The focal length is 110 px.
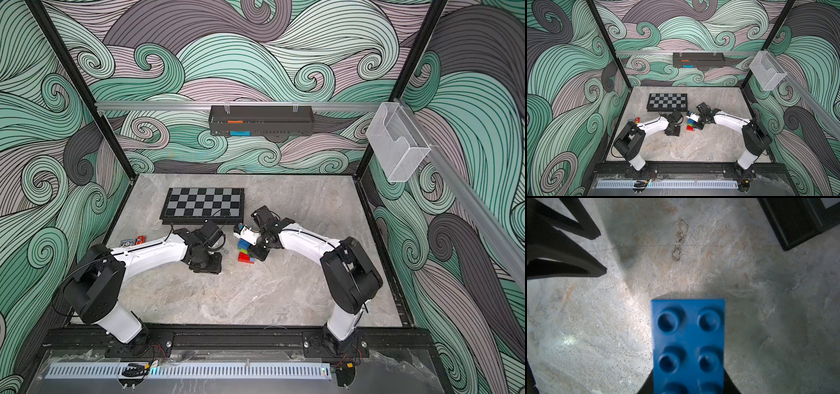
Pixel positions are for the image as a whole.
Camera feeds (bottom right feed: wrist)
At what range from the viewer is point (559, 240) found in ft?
0.242

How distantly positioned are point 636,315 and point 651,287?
0.041m

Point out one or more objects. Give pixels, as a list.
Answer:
- dark-blue brick (687, 342)

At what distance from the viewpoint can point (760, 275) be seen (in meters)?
0.142

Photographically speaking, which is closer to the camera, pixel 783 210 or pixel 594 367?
pixel 783 210

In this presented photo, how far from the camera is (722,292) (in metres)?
0.145

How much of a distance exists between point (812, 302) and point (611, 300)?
0.867 ft

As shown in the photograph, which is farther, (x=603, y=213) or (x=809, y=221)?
(x=603, y=213)

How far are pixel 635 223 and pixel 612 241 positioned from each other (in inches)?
1.55

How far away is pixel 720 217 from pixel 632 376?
0.759 feet

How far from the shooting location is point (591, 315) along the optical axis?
15.4 centimetres

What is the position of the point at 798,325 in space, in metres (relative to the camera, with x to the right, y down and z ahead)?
(0.143, 0.036, 0.140)

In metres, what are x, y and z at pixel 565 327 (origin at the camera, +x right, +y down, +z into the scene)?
(-0.170, 0.043, 0.155)

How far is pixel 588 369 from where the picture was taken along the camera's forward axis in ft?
0.506

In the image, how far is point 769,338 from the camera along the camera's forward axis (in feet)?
0.465

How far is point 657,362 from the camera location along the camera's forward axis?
0.184 feet

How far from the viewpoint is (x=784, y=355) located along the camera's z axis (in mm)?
141
